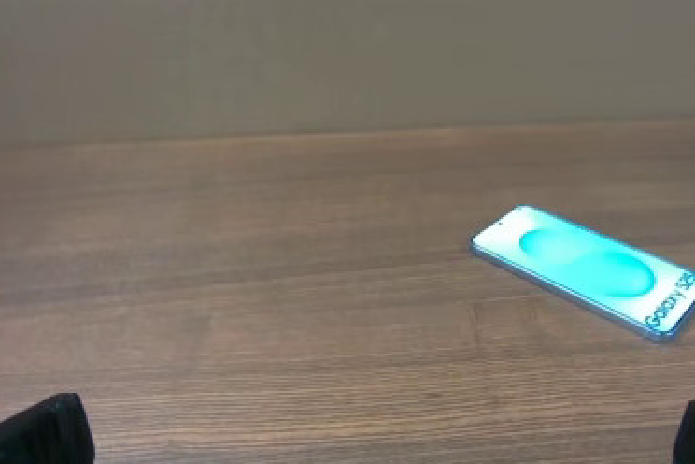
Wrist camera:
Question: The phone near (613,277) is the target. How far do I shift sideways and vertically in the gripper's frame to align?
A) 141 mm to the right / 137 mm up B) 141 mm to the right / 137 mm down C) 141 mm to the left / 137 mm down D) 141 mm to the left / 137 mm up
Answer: B)

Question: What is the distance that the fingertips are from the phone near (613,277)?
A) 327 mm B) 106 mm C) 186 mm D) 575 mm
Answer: A)

